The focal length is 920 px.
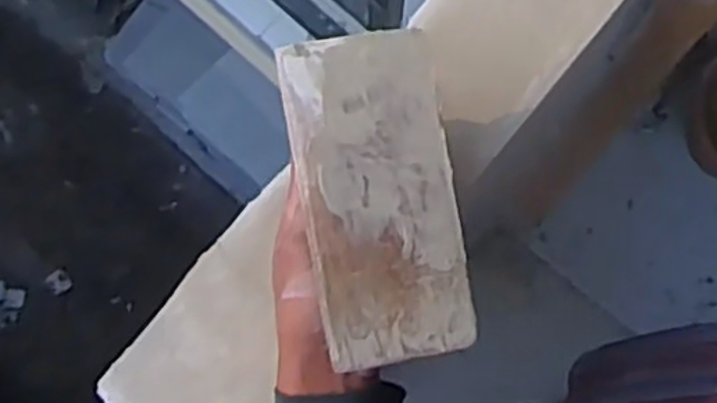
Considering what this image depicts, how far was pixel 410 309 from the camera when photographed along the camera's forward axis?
0.491 meters

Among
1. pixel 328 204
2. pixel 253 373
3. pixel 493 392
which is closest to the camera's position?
pixel 328 204

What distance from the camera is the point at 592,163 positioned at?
1.594m

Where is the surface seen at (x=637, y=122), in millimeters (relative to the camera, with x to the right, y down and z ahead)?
(494, -139, 1623)

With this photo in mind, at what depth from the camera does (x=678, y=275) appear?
1.559 metres

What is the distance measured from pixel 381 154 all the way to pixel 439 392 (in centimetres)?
107.6

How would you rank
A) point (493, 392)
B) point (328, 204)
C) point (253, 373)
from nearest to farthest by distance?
1. point (328, 204)
2. point (253, 373)
3. point (493, 392)

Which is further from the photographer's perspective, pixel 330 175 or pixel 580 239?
pixel 580 239

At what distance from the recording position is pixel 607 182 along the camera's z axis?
5.209 feet

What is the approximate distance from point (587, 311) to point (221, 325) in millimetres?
1101

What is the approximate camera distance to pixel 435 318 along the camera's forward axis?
49.2 cm

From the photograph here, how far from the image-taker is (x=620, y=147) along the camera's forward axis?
5.253 ft

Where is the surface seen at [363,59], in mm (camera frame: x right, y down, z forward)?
(3, -78, 502)

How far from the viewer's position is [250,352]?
549 mm

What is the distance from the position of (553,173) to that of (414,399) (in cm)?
44.9

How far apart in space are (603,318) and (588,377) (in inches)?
34.36

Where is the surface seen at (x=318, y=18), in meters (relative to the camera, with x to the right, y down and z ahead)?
(-0.069, -0.319, 1.610)

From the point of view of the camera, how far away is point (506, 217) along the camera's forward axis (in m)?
1.544

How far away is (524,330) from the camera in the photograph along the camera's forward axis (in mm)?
1543

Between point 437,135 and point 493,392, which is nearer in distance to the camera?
point 437,135

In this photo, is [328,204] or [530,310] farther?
[530,310]

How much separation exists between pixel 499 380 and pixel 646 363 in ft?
2.773

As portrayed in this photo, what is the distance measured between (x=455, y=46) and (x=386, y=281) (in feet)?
0.616
